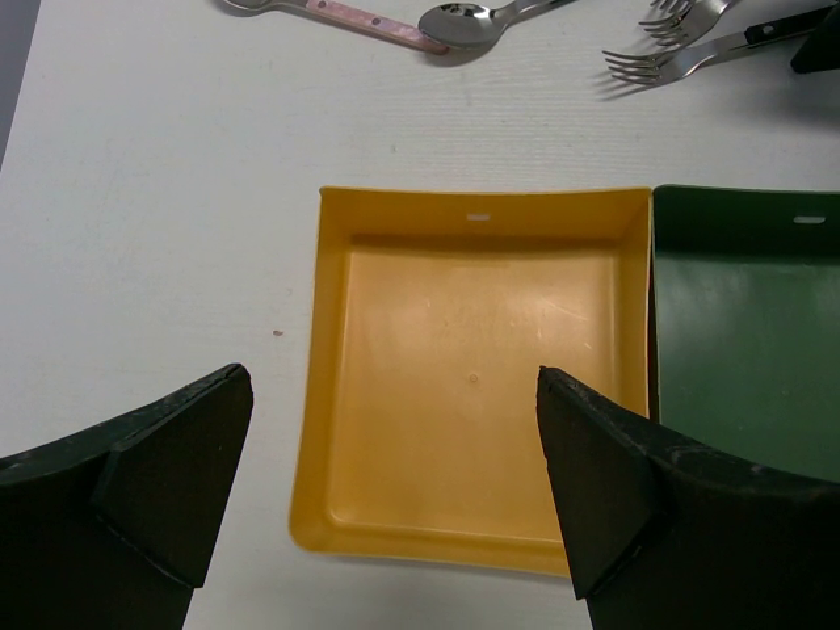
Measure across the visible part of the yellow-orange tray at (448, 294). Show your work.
Physical size ≈ 20.4 cm
Edge pixels: (459, 562), (493, 195)
Apparent size = √((493 − 459)² + (562 − 195)²) = 369 px
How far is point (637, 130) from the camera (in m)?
0.345
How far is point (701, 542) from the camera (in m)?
0.064
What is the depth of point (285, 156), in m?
0.377
